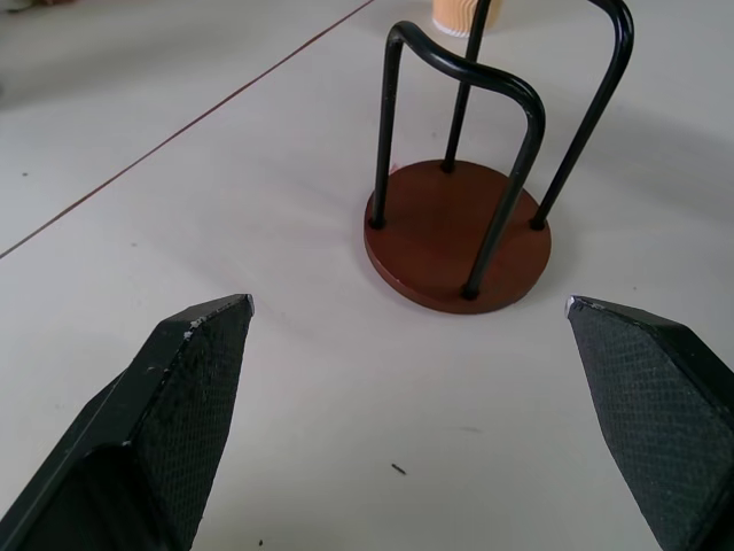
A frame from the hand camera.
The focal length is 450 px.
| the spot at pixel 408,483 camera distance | 164 millimetres |
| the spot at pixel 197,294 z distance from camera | 218 millimetres |
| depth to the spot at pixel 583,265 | 236 millimetres |
